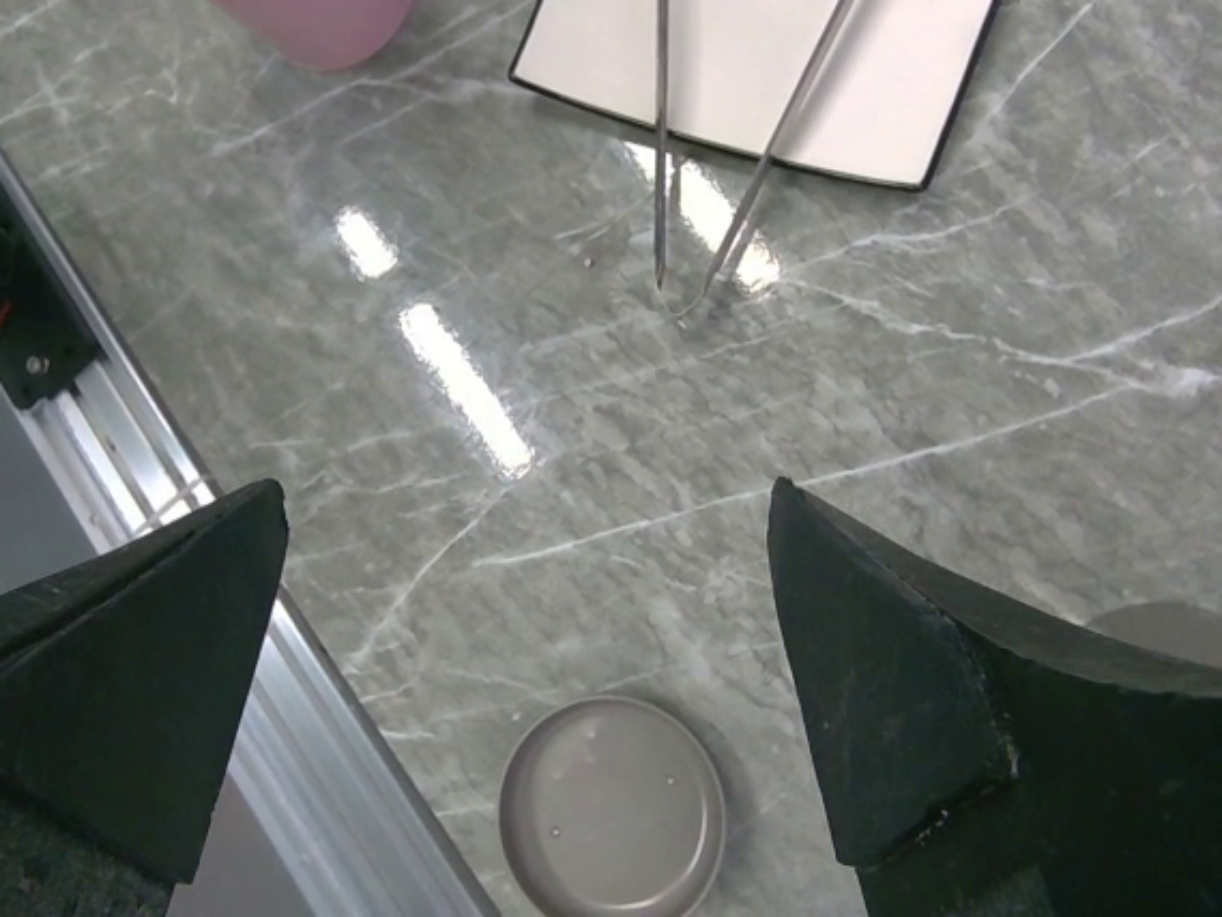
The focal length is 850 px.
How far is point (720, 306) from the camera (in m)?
0.431
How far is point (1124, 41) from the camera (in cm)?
38.7
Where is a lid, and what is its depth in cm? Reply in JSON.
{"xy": [613, 804], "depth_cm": 43.9}
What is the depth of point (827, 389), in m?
0.417
